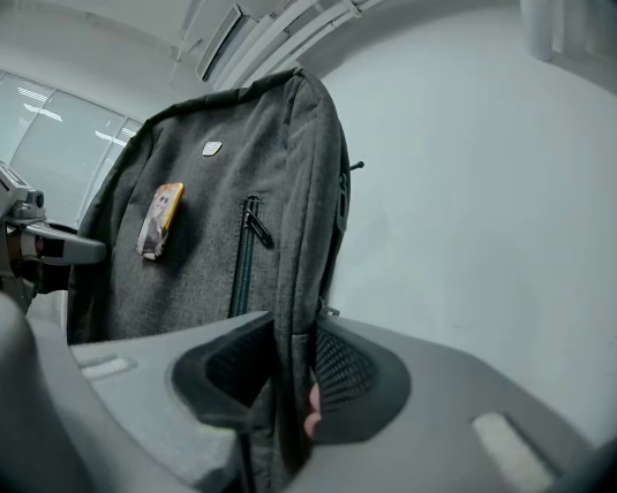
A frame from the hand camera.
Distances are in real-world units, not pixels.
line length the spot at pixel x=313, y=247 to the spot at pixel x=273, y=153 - 97 mm.
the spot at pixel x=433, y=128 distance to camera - 482 mm.
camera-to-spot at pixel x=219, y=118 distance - 166 mm.
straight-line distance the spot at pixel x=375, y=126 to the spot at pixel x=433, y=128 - 261 mm.
